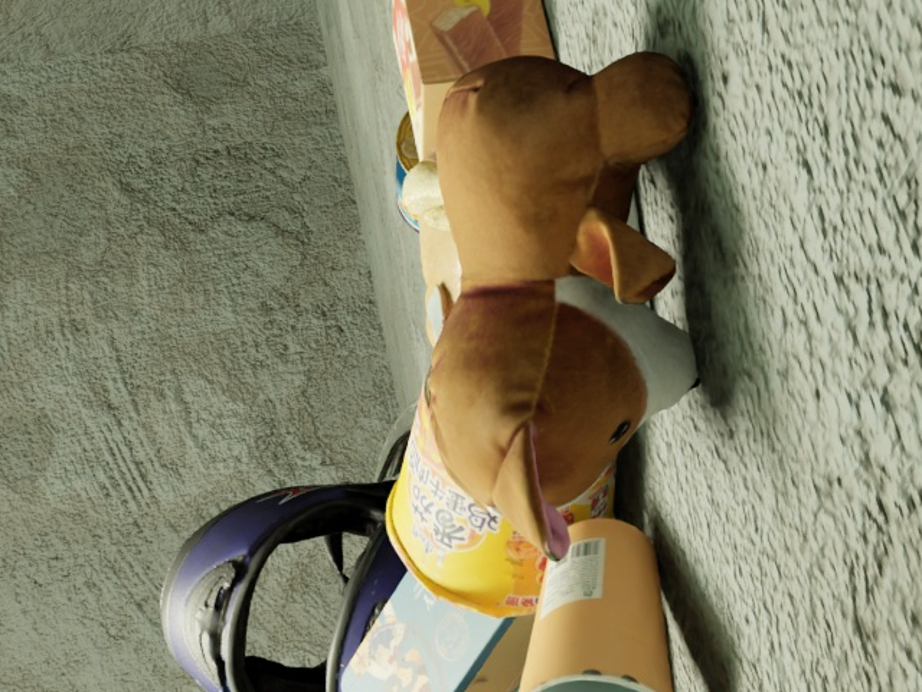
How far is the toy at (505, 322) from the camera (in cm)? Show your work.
Opposite edges: (569, 65), (543, 553)
Actual size ≈ 20.5 cm
Size in the image = √((569 - 543)² + (553 - 65)²) = 489 px
Focal length ≈ 1320 px
Depth = focal length · actual size / size in the image = 1320 · 20.5 / 489 = 55.3 cm
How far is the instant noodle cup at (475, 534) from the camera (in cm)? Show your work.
Opposite edges: (404, 452), (610, 514)
Actual size ≈ 12.2 cm
Size in the image = √((610 - 404)² + (514 - 452)²) = 215 px
Depth = focal length · actual size / size in the image = 1320 · 12.2 / 215 = 74.9 cm
